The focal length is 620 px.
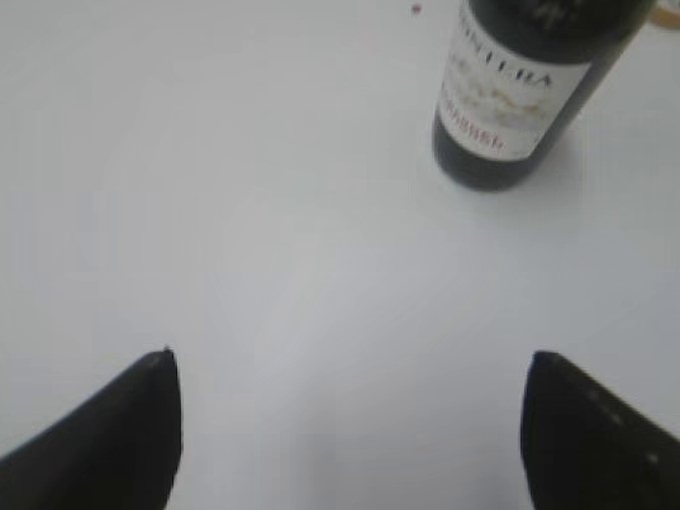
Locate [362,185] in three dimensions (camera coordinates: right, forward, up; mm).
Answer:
(12, 323, 36)

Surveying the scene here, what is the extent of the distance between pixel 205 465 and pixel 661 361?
21.6 centimetres

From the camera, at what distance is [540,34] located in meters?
0.19

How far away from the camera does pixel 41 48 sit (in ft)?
1.12

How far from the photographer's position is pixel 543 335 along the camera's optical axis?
301mm

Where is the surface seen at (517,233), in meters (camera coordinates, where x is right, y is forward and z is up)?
(0.090, 0.317, 0.011)

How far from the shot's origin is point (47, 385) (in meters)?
0.30

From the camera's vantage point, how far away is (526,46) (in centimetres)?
20.1

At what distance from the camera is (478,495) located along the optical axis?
279 millimetres

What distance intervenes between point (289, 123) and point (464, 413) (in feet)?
0.56

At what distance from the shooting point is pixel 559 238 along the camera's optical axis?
31.6 cm

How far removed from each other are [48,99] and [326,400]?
21.9cm

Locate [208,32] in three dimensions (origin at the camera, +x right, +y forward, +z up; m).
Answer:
(-0.074, 0.344, 0.125)

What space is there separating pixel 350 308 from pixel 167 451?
0.20m

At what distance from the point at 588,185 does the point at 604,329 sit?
0.243 feet

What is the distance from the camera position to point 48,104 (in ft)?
1.10

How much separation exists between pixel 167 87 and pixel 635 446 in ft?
1.01

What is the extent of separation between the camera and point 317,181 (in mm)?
324
